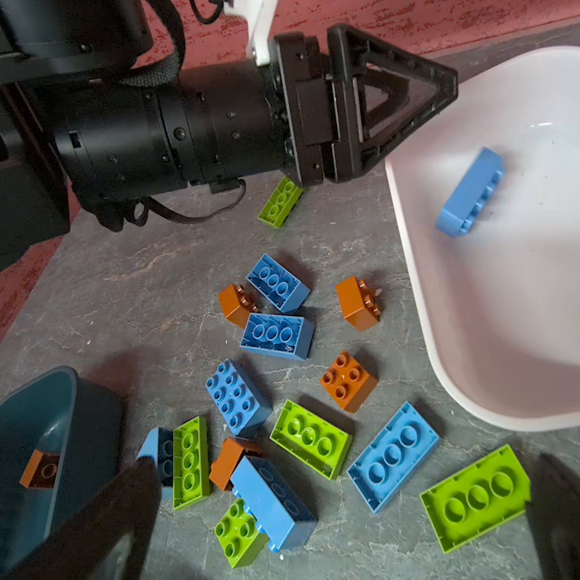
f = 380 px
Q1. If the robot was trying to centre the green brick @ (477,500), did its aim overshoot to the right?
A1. no

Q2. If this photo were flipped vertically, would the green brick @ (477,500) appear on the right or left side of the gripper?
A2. right

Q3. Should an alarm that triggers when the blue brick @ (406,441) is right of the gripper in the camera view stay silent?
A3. no

